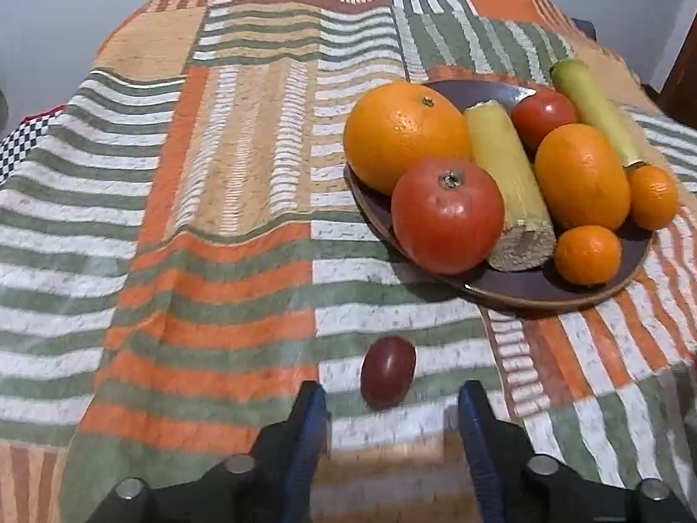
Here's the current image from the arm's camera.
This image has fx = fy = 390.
<question>Give me the longest visible dimension of the dark red grape. No need to be exact.</question>
<answer>1 inch</answer>
<question>Give the 3D distance separating the dark plate located at (525, 297) and the dark red grape located at (388, 370). No need to be exact.</question>
<answer>3 inches</answer>
<question>In this picture, how far from the camera is the dark red grape? No need to be exact.</question>
<answer>5 inches</answer>
